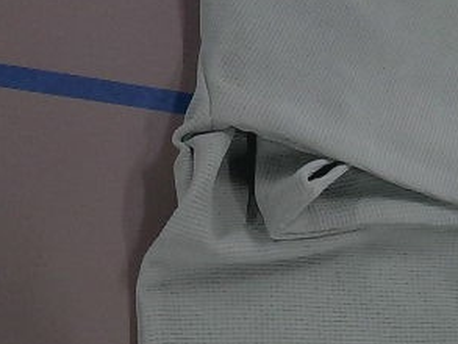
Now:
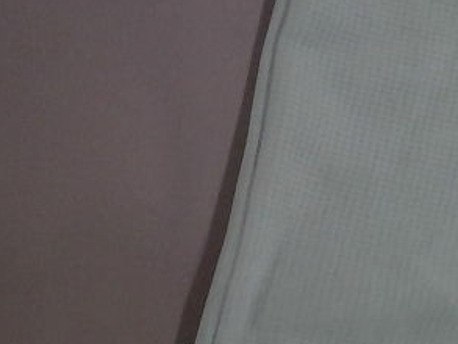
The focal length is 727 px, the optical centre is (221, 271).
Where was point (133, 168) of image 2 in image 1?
out of view
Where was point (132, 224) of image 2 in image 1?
out of view
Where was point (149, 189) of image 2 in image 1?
out of view
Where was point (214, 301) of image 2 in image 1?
out of view
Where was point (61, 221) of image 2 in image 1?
out of view
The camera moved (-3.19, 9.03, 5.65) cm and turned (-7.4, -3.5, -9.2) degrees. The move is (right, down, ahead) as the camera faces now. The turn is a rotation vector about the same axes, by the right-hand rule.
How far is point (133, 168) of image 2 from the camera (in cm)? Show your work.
Match in image 1: out of view, so can't triangulate
Depth ≈ 22.4 cm
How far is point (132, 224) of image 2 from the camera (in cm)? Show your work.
Match in image 1: out of view, so can't triangulate
Depth ≈ 22.3 cm
